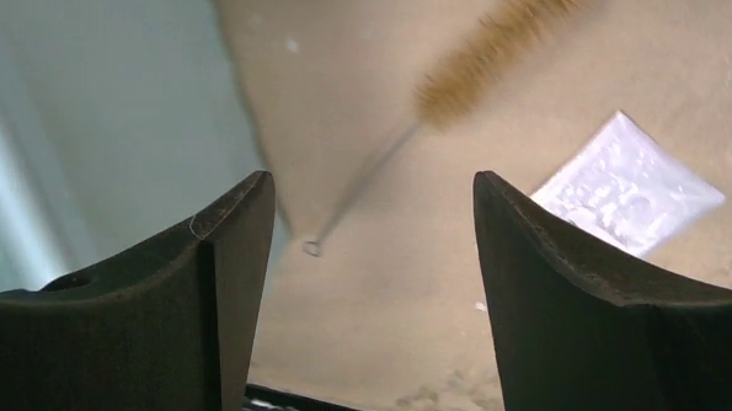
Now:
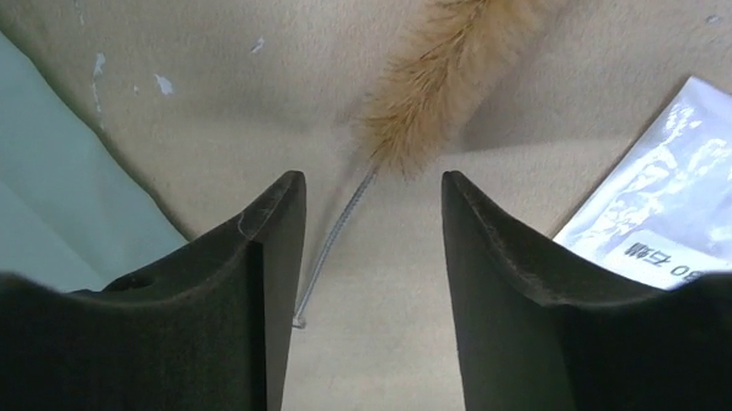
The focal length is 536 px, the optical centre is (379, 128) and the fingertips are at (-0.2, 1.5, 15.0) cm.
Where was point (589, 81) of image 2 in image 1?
[560, 101]
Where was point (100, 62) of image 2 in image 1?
[256, 20]
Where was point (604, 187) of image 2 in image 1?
[556, 177]
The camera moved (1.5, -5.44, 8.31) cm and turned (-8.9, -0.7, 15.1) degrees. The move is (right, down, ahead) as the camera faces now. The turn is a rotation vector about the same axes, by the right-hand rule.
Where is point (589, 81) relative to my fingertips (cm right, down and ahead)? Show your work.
In image 1: (560, 101)
Lens distortion: small
Corrected for the turn = (560, 101) rotated by (8.9, 0.7, -15.1) degrees = (547, -32)
Shift in y = -32 − 81 = -113 px
Pixels from centre = -32 − 128 = -160 px
Depth = (focal length × move down − pixels from centre × move ahead) ÷ shift = (536 × (-5.44) − (-160) × 8.31) ÷ (-113) = (-2915.84 − (-1329.6)) ÷ (-113) = -1586.24 ÷ (-113) = 14.0 cm
Right of the camera = (x − centre x) × depth ÷ focal length = (589 − 379) × 14.0 ÷ 536 = 5.5 cm
Down from the camera = (y − centre y) × depth ÷ focal length = (81 − 128) × 14.0 ÷ 536 = -1.2 cm
Offset = (right, down, depth) − fingertips = (5.5, -1.2, 14.0) − (-0.2, 1.5, 15.0) = (5.7, -2.7, -1.0) cm
Between the fingers? no
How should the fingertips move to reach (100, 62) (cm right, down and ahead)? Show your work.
In image 1: (256, 20)
Lens distortion: small
Corrected for the turn = (256, 20) rotated by (8.9, 0.7, -15.1) degrees = (222, -32)
Shift in x = 222 − 100 = 122 px
Pixels from centre = 222 − 379 = -157 px
Depth = (focal length × move right − pixels from centre × move ahead) ÷ shift = (536 × 1.5 − (-157) × 8.31) ÷ 122 = (804 − (-1304.67)) ÷ 122 = 2108.67 ÷ 122 = 17.3 cm
Right of the camera = (x − centre x) × depth ÷ focal length = (100 − 379) × 17.3 ÷ 536 = -9.0 cm
Down from the camera = (y − centre y) × depth ÷ focal length = (62 − 128) × 17.3 ÷ 536 = -2.1 cm
Offset = (right, down, depth) − fingertips = (-9.0, -2.1, 17.3) − (-0.2, 1.5, 15.0) = (-8.8, -3.6, 2.3) cm
Between the fingers? no
